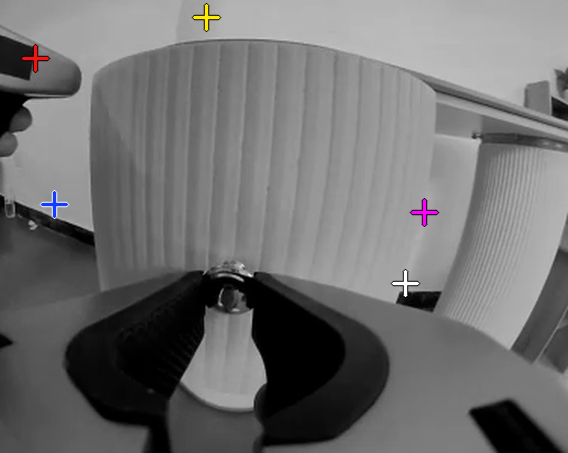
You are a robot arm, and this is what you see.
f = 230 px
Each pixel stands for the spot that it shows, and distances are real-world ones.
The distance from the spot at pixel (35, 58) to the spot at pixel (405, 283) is 48.2 in.
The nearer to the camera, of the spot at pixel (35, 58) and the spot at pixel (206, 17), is the spot at pixel (35, 58).
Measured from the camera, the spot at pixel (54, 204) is 36.0 in away.
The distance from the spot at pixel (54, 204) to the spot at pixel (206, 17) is 55.2 in.
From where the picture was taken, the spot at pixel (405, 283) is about 40.3 in away.
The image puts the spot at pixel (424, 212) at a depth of 35.4 in.
